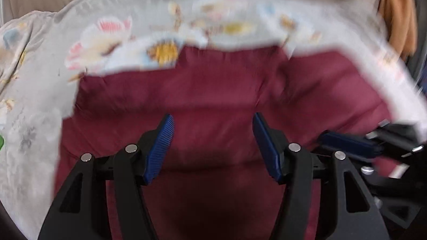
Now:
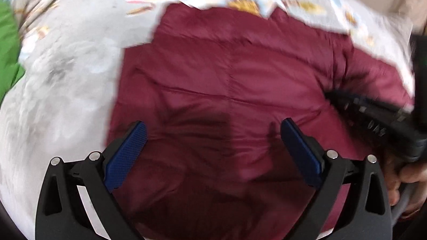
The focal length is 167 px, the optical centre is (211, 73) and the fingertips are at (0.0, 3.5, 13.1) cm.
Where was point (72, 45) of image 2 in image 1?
[32, 116]
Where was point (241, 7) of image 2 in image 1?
[160, 52]
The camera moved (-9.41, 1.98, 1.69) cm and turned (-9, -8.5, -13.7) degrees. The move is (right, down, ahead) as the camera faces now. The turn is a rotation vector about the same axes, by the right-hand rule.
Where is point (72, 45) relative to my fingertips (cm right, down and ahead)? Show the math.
Match in image 1: (32, 116)
Lens distortion: too large to triangulate
Depth by eye ≈ 21.1 cm
Right of the camera ≈ -24.3 cm
Down from the camera ≈ -4.8 cm
From the fingertips = (right, down, depth) − fingertips = (-24.3, -4.8, 21.1) − (0.0, 3.5, 13.1) = (-24.3, -8.3, 8.0) cm
Between the fingers? no
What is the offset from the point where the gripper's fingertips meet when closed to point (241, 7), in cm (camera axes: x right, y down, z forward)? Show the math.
Match in image 1: (160, 52)
Lens distortion: too large to triangulate
Depth by eye ≈ 30.3 cm
Right of the camera ≈ 5.8 cm
Down from the camera ≈ -12.9 cm
From the fingertips = (right, down, depth) − fingertips = (5.8, -12.9, 30.3) − (0.0, 3.5, 13.1) = (5.8, -16.4, 17.2) cm
Between the fingers? no
